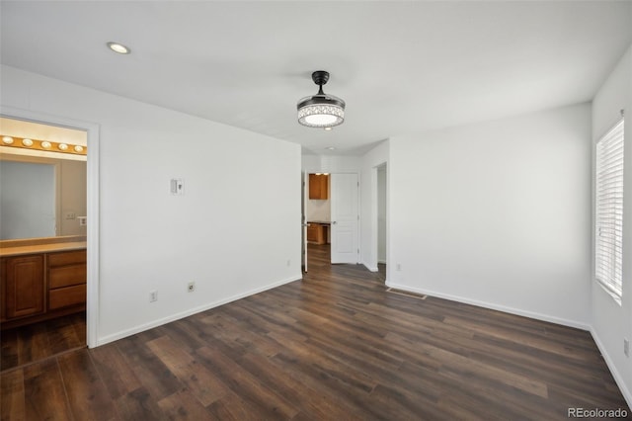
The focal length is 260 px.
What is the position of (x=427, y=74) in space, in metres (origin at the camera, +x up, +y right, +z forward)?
(1.16, 0.95, 2.19)

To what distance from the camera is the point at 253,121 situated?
11.3 feet

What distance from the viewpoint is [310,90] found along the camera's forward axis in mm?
2500

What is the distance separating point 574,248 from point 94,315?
5.13m

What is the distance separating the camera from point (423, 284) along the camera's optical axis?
13.2ft

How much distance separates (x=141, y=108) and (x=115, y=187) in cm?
92

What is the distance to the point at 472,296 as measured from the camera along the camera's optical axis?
358 cm

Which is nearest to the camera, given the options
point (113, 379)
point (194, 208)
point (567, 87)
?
point (113, 379)

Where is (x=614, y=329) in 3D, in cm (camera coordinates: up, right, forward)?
(-98, 245, 210)

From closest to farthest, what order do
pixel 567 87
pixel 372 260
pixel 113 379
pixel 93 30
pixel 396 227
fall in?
pixel 93 30 → pixel 113 379 → pixel 567 87 → pixel 396 227 → pixel 372 260

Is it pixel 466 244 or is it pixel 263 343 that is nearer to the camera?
pixel 263 343

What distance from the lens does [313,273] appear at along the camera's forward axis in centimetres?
528

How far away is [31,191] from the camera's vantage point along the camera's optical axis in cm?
351

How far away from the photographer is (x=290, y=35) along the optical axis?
5.53 feet

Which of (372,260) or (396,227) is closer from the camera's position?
(396,227)

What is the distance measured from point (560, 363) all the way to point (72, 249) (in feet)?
17.3

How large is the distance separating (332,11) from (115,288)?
315 centimetres

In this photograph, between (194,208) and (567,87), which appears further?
(194,208)

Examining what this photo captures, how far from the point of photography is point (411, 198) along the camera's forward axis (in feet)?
13.5

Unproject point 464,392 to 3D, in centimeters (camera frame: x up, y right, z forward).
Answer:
(-134, 110, 189)

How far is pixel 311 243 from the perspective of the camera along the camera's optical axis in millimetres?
8734

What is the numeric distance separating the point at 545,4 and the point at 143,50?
8.43ft

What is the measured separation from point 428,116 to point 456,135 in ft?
2.41
